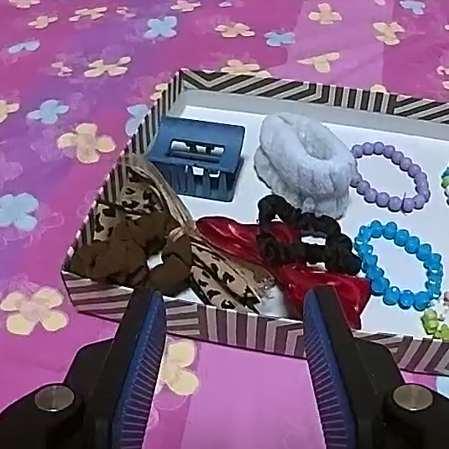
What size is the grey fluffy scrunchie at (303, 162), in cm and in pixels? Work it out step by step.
Actual size ≈ 6.1 cm
Edges: (292, 205), (317, 121)
Size in pixels = sqrt((317 - 292)^2 + (205 - 121)^2) = 88 px
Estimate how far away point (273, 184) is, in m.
0.36
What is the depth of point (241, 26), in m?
0.59
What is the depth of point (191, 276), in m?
0.29
